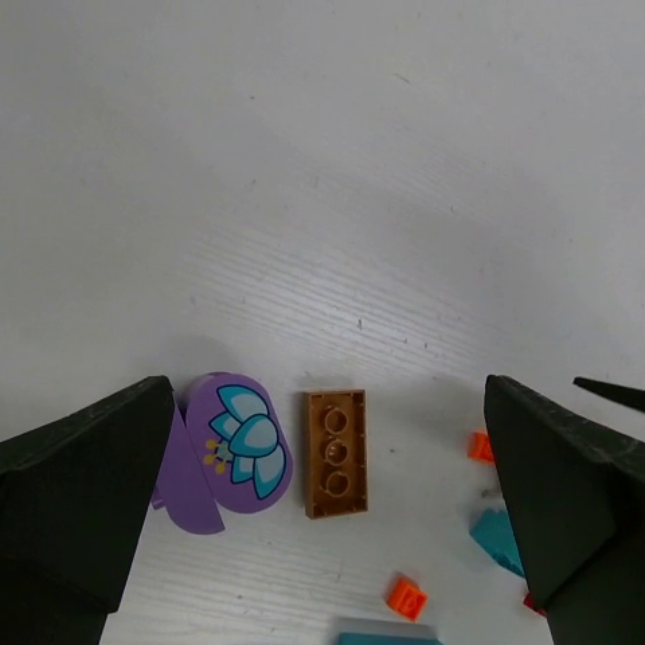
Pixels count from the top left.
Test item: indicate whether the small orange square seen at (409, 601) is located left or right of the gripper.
The answer is right.
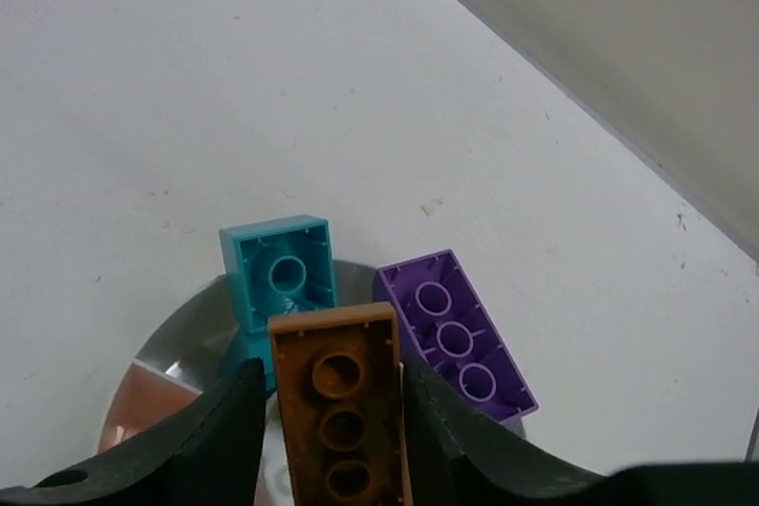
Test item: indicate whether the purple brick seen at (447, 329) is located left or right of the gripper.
The answer is right.
